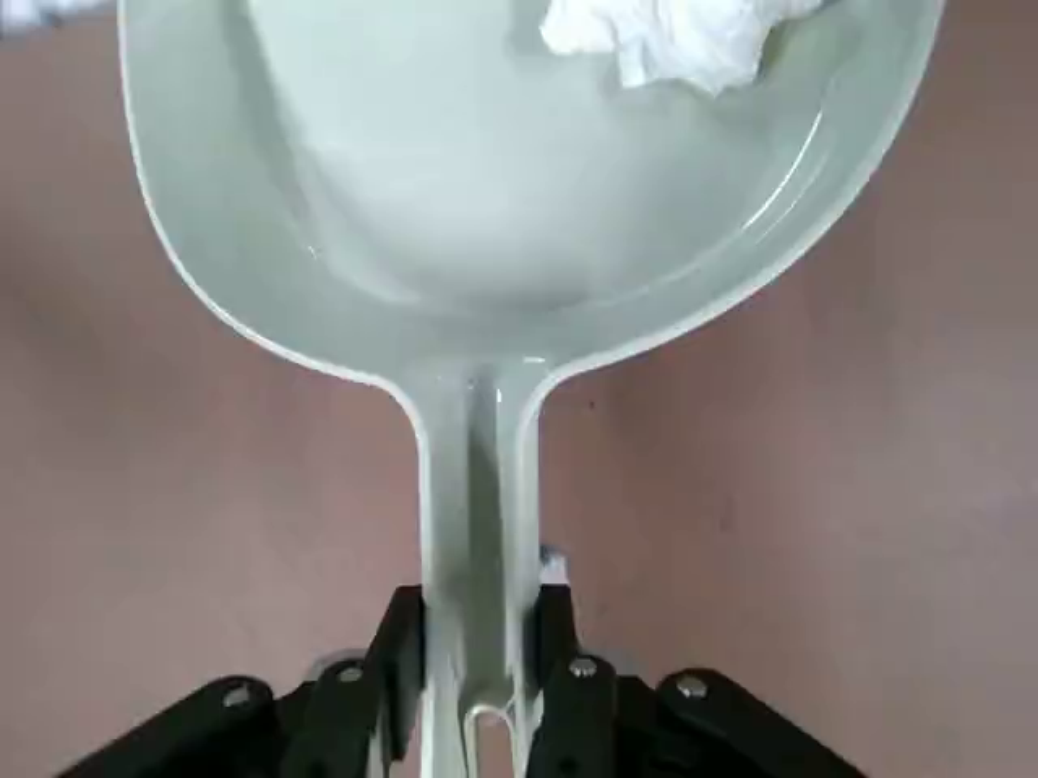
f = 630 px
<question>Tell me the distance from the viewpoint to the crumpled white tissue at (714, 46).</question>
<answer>18.5 centimetres</answer>
